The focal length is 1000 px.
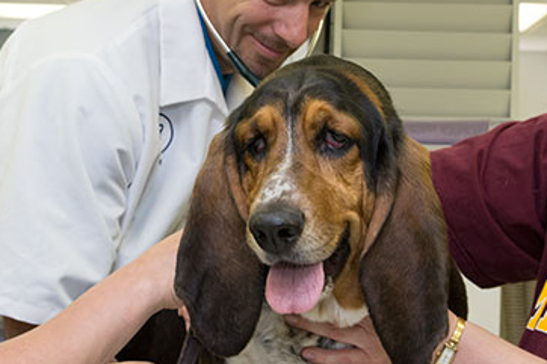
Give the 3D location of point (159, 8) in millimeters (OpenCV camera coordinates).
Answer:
(-277, -422, 2437)

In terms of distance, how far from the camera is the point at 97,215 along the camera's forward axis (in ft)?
6.99

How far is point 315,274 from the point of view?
1452mm

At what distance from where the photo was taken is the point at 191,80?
239 cm

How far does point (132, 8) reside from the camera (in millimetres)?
2446

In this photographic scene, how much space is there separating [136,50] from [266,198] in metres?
1.05

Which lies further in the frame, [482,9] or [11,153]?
[482,9]

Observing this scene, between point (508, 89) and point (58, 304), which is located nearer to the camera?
point (58, 304)

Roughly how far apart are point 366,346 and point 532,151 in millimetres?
701

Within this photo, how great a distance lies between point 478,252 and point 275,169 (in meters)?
0.79

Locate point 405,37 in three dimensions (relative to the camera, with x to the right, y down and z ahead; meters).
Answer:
(0.42, -0.46, 3.22)

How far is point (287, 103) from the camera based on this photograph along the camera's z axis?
1545 mm

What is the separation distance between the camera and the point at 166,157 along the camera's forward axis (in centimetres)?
238

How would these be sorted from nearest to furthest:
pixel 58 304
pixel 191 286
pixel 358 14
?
1. pixel 191 286
2. pixel 58 304
3. pixel 358 14

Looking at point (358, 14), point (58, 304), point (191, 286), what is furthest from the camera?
point (358, 14)

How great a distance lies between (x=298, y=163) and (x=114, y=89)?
852 mm

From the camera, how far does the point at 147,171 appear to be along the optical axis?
2.29 metres

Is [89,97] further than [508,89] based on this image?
No

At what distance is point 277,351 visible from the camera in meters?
1.63

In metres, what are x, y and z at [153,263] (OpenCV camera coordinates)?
(-0.18, 0.12, 1.52)

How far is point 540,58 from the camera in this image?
52.3 ft

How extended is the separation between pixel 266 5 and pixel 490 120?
1.09 m
